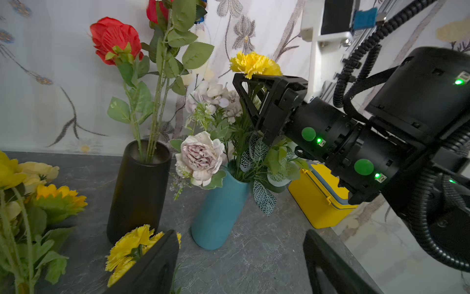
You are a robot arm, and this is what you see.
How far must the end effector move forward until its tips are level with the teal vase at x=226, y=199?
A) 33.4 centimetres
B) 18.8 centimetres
B) 18.8 centimetres

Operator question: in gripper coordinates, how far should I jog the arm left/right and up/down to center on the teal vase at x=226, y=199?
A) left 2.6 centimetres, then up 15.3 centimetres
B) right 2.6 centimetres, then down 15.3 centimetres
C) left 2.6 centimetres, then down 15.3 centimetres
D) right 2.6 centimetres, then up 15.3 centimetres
C) left 2.6 centimetres, then down 15.3 centimetres

